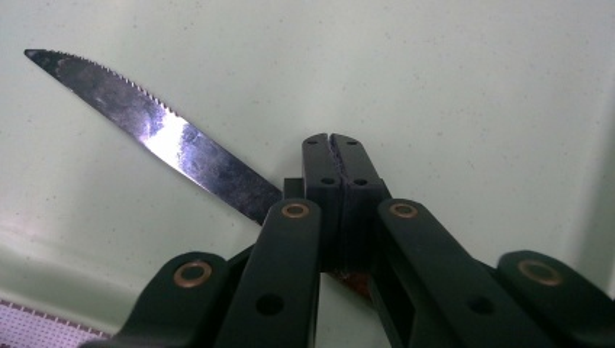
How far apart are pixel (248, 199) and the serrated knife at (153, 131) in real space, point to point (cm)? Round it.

4 cm.

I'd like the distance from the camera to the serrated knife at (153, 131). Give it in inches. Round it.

4 in.

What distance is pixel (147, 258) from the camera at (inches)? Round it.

4 in.

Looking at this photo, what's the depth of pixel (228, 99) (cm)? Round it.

11 cm.

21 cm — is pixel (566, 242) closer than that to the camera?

Yep.

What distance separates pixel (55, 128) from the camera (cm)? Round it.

10 cm.

